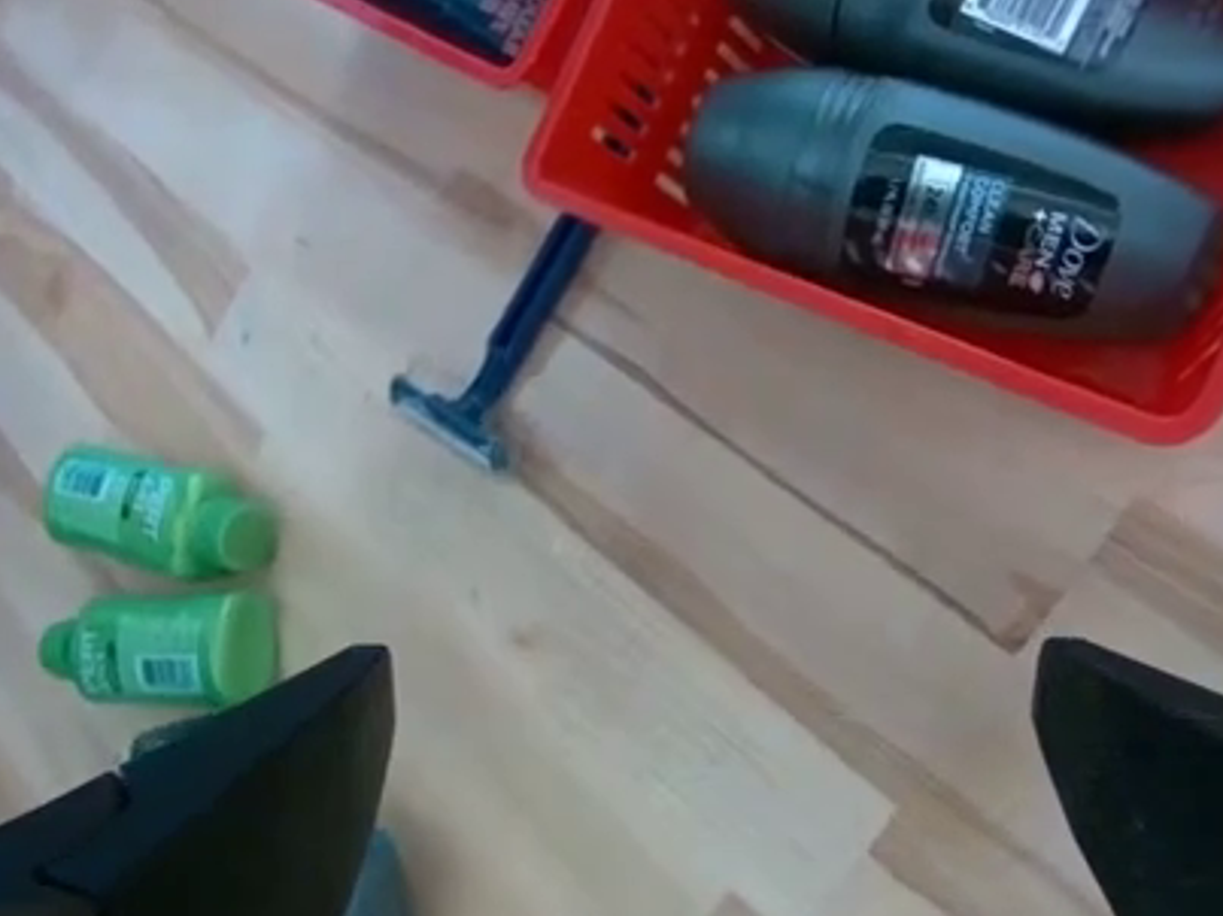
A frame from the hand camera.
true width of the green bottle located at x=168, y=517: 3.5 centimetres
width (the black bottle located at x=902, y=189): 3.9 centimetres
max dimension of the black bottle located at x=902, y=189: 11.2 centimetres
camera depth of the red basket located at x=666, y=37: 23.2 centimetres
